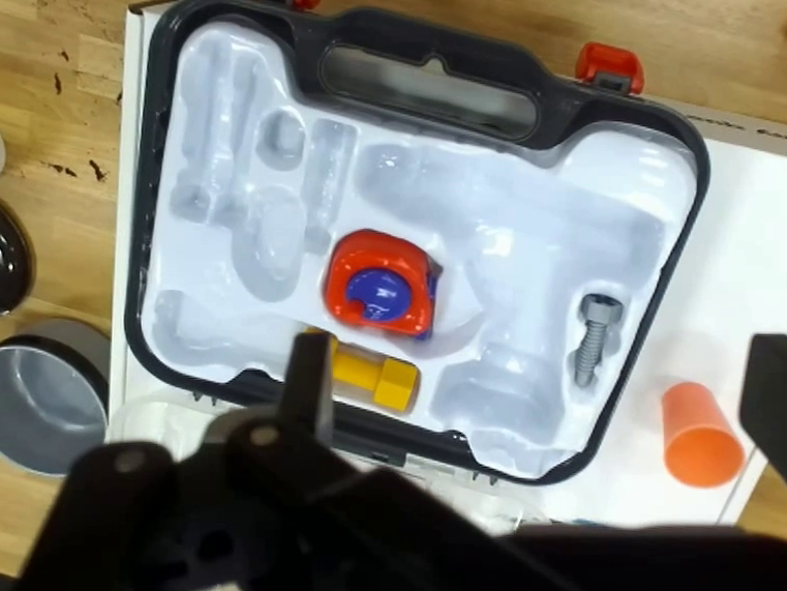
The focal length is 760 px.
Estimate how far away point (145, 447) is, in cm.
11.0
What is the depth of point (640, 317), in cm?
38.5
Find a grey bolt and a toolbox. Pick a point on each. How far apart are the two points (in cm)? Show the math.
Grey bolt: at (599, 309), depth ≈ 38.7 cm
Toolbox: at (405, 196), depth ≈ 39.6 cm
Gap across the image ≈ 11.5 cm
Depth gap = 39.6 - 38.7 = 0.9 cm
Distance = sqrt(gap across the image^2 + depth gap^2) = sqrt(11.5^2 + 0.9^2) = 11.5 cm
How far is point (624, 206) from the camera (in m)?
0.367
